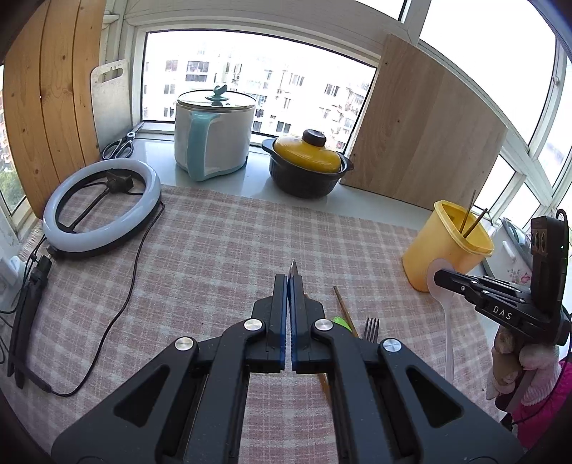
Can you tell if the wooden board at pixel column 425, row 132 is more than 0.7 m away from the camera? no
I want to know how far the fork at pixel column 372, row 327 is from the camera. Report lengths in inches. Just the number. 10.8
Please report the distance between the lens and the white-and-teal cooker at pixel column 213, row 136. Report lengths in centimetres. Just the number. 34.7
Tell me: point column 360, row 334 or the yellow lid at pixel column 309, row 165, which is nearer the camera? point column 360, row 334
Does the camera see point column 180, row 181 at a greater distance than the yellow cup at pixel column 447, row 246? yes
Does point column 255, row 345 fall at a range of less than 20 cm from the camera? yes
